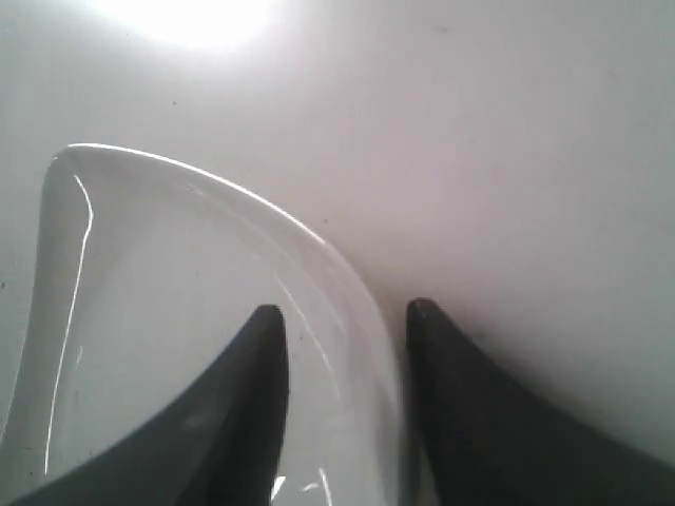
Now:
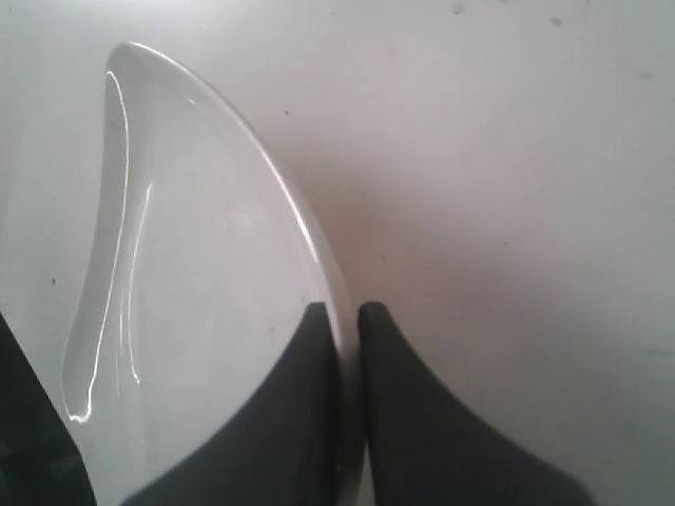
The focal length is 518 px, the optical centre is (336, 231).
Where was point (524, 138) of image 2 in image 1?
[325, 66]
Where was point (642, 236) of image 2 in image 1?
[412, 156]
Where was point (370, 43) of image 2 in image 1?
out of view
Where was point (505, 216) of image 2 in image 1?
[299, 149]
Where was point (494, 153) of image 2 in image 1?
[300, 85]
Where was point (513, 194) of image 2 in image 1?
[309, 126]
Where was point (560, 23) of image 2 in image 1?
out of view
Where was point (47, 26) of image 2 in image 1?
out of view
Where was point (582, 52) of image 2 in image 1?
out of view
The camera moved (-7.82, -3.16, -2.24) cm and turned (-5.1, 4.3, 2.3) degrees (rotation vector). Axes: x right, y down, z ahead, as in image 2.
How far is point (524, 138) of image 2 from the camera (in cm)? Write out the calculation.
In image 1: (325, 66)
Lens distortion: small
Corrected for the turn = (325, 66) rotated by (5.1, -4.3, -2.3) degrees = (277, 14)
Shift in x = 277 - 524 = -247 px
Pixels from centre = 277 - 336 = -59 px
Depth = (focal length × move right - pixels from centre × move ahead) / shift = (518 × (-7.82) - (-59) × (-2.24)) / (-247) = (-4050.76 - 132.16) / (-247) = -4182.92 / (-247) = 16.9 cm
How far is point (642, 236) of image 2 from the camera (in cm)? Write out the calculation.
In image 1: (412, 156)
Lens distortion: small
Corrected for the turn = (412, 156) rotated by (5.1, -4.3, -2.3) degrees = (370, 107)
Shift in x = 370 - 642 = -272 px
Pixels from centre = 370 - 336 = 34 px
Depth = (focal length × move right - pixels from centre × move ahead) / shift = (518 × (-7.82) - 34 × (-2.24)) / (-272) = (-4050.76 - (-76.16)) / (-272) = -3974.6 / (-272) = 14.6 cm
